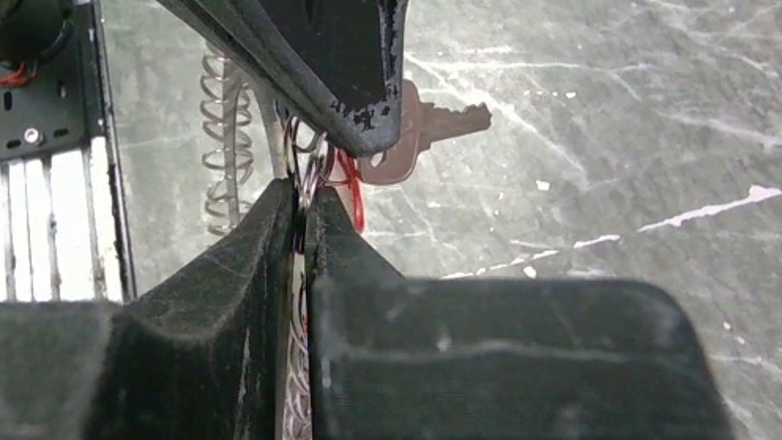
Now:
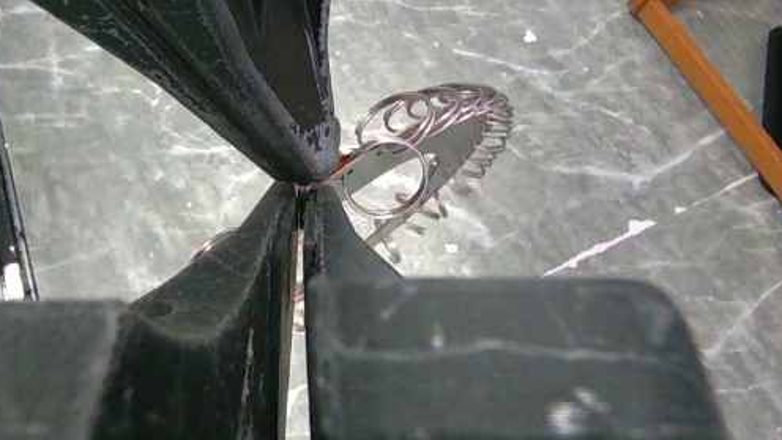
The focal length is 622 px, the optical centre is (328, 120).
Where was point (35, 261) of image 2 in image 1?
[121, 137]
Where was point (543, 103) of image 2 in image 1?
[673, 42]
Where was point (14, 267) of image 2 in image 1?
[101, 140]
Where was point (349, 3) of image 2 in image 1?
out of view
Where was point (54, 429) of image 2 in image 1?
on the gripper
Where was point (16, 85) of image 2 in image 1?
out of view
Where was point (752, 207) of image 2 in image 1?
out of view
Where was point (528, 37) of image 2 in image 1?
out of view
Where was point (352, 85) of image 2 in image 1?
out of view
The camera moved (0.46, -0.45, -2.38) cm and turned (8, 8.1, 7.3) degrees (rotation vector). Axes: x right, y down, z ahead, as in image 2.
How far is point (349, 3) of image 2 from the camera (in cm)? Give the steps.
Same point in image 1: out of view, so can't triangulate
Depth by eye ≈ 54.9 cm
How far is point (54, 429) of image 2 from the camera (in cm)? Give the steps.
Same point in image 1: it moves with the camera, so can't triangulate
Depth by eye ≈ 3.0 cm
